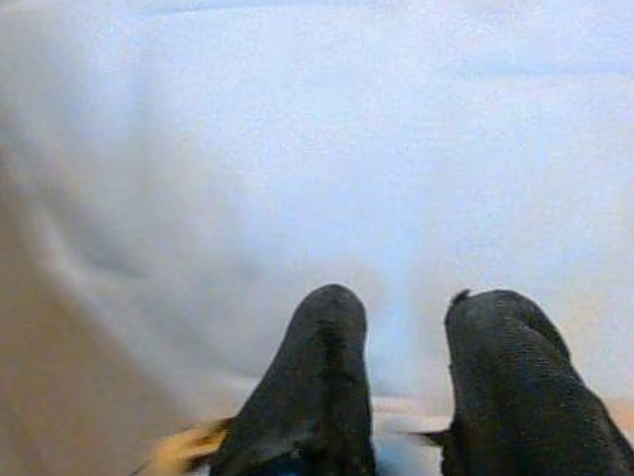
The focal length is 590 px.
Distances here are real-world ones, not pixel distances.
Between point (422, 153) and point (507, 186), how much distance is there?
0.03m

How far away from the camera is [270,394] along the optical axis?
73 mm

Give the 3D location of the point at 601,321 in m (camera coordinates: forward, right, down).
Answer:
(0.134, 0.066, 0.020)

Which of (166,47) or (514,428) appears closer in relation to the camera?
(514,428)

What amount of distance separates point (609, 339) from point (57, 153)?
201 millimetres

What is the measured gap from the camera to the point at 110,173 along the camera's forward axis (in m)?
0.21

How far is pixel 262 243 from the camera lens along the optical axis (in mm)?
176

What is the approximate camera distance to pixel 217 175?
18.9 centimetres

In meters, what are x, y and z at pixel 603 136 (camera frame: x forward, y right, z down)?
(0.152, 0.075, -0.026)

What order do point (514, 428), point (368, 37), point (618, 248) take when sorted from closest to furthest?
point (514, 428) → point (618, 248) → point (368, 37)

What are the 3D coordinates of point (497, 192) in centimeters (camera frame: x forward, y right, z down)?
(15.4, 4.7, -1.2)

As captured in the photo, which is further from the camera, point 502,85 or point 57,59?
point 57,59

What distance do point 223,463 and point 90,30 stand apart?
0.665ft

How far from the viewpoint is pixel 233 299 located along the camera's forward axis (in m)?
0.18

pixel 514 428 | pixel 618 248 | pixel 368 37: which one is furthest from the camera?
pixel 368 37

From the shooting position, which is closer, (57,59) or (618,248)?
(618,248)

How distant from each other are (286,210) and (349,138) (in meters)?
0.03

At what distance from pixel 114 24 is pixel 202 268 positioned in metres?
0.10

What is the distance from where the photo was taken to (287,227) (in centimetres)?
17.3

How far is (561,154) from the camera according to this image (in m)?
0.15

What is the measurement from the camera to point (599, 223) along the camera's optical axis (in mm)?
143

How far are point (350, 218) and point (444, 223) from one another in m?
0.03

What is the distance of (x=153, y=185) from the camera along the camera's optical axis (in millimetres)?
202
